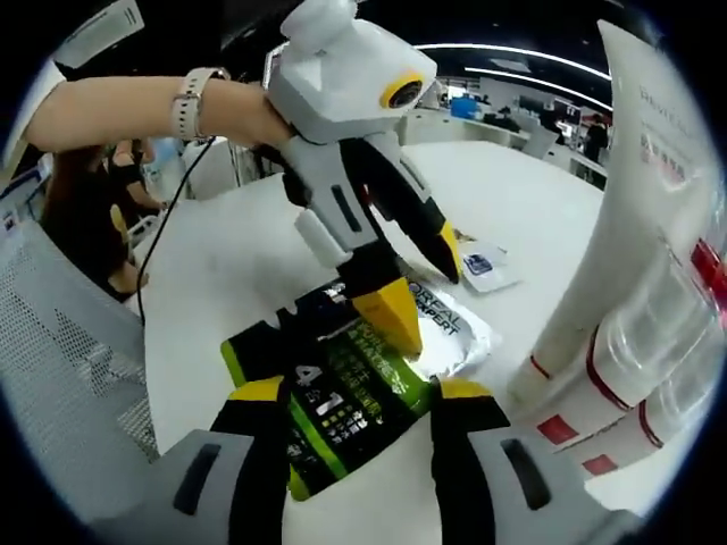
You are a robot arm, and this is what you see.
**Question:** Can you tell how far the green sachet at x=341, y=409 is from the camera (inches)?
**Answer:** Estimated at 4.5 inches.

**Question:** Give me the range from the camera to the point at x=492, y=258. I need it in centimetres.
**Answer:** The depth is 20.9 centimetres.

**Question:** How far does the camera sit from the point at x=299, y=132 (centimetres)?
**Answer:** About 10.8 centimetres from the camera.

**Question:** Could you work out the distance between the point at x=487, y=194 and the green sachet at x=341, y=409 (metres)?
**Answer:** 0.371 metres

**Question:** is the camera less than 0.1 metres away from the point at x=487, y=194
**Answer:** No.

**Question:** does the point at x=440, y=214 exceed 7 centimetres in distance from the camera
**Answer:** Yes.

